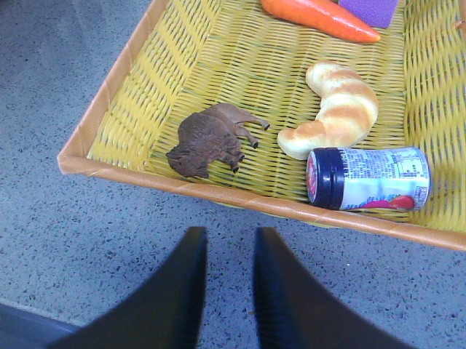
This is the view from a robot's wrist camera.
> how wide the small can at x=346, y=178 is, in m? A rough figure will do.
roughly 0.04m
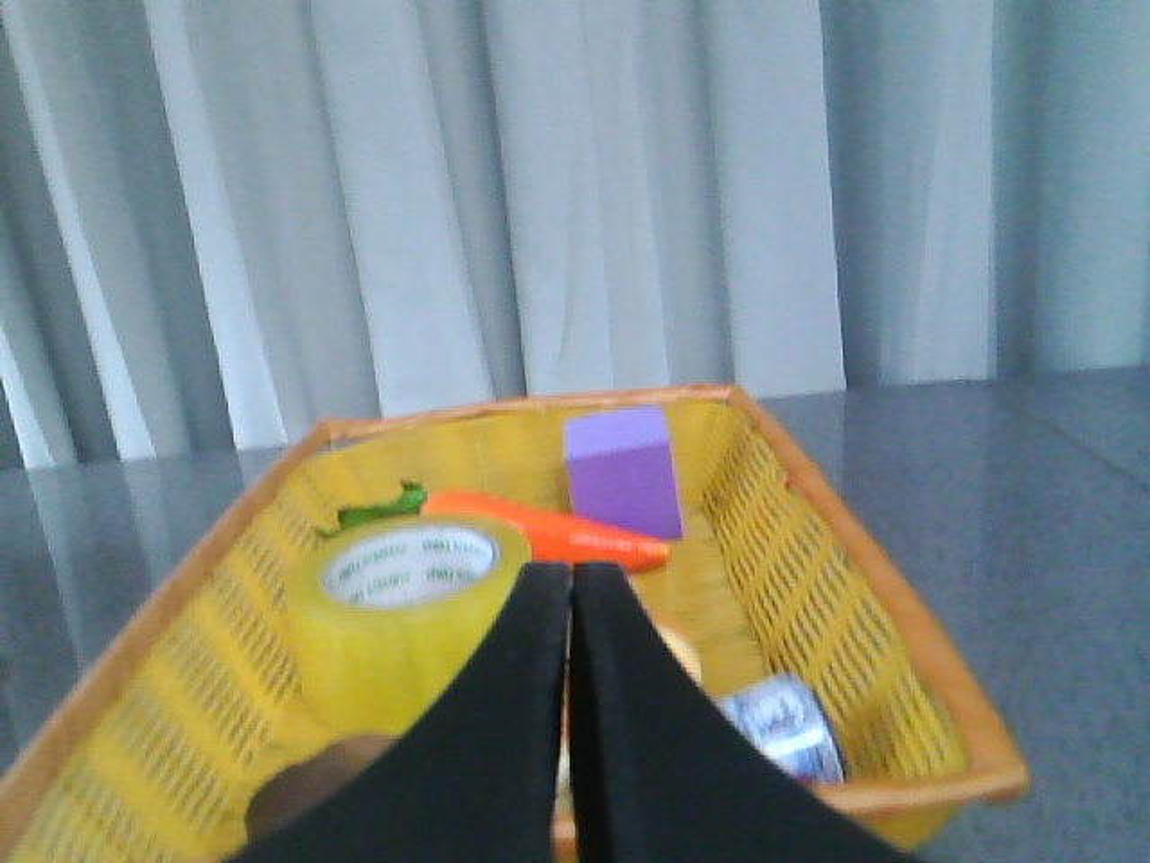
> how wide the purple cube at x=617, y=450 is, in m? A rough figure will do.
roughly 0.06m
